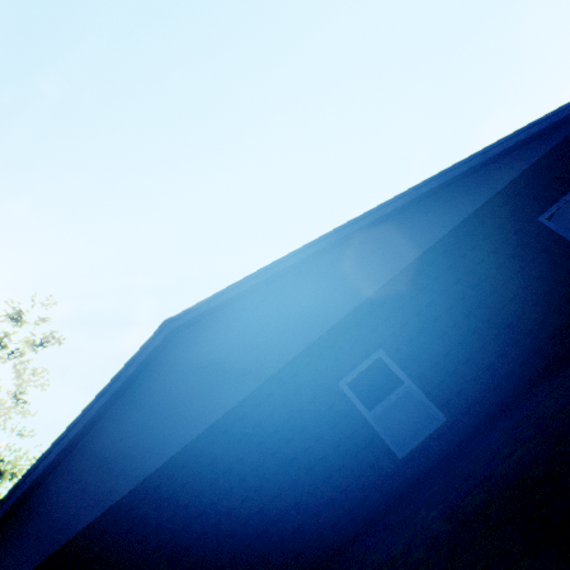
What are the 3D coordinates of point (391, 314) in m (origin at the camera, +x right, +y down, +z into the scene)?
(2.05, 0.57, 7.98)

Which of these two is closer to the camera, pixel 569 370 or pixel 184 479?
pixel 569 370

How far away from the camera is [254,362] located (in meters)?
8.23

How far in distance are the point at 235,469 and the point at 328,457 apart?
1713 millimetres

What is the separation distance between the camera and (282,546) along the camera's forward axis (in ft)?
22.3

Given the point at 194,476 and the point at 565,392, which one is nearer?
the point at 565,392

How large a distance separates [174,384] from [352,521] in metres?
4.18

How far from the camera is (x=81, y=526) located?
768 cm

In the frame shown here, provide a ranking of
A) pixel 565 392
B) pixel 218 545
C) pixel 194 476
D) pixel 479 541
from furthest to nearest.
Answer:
pixel 194 476, pixel 218 545, pixel 565 392, pixel 479 541

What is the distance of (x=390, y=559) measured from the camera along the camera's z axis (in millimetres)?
5131

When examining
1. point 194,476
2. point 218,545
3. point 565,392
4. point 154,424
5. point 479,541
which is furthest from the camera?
point 154,424

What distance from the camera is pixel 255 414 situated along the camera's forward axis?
25.6 feet

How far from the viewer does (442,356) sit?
24.5ft

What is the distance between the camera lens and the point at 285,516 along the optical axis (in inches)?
275

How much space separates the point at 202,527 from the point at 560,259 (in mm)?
8054

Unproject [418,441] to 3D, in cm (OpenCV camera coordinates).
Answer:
(221, 261, 697)

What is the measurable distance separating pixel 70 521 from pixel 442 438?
708 centimetres

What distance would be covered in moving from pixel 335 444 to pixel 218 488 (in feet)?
7.42

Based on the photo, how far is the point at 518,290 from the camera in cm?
762

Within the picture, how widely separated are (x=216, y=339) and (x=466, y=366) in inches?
190

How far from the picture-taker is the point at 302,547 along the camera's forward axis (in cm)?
673

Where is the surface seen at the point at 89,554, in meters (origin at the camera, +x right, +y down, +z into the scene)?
(-3.60, 4.95, 7.44)

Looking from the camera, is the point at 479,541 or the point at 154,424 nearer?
the point at 479,541
